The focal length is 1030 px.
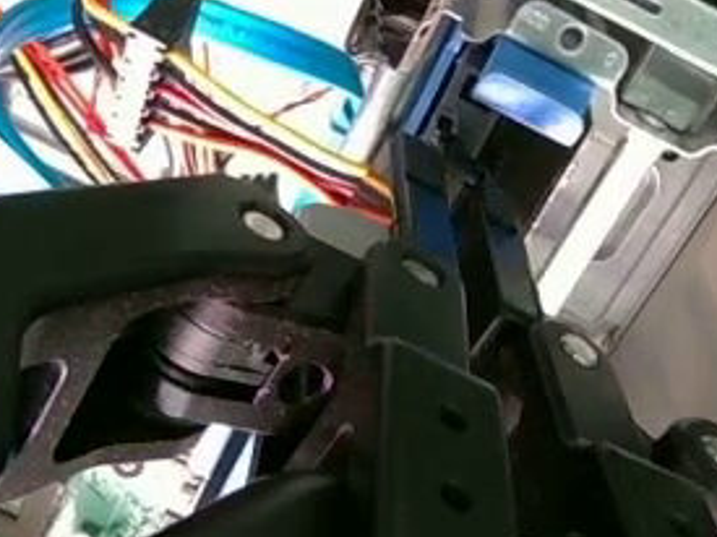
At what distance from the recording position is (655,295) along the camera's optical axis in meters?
0.324

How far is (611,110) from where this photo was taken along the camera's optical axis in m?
0.153

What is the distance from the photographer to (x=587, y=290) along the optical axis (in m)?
0.331

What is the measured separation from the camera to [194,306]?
0.105 meters

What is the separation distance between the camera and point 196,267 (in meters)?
0.100

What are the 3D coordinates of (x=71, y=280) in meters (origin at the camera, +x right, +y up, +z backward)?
(-0.025, -0.001, -0.089)

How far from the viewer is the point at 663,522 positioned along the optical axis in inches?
3.67

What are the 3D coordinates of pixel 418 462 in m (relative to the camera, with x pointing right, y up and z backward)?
(0.005, -0.016, -0.084)

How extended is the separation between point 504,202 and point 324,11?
0.160 m

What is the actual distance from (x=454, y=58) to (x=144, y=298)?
3.17 inches

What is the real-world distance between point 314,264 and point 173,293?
22 mm

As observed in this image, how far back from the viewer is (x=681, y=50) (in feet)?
0.450

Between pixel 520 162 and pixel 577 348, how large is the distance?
0.142 ft

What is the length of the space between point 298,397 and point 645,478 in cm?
3.8

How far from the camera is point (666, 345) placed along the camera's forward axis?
0.951 ft

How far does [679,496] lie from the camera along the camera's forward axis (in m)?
0.099

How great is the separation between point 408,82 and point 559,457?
0.250 ft

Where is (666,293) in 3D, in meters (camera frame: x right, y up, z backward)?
(0.094, -0.008, -0.313)
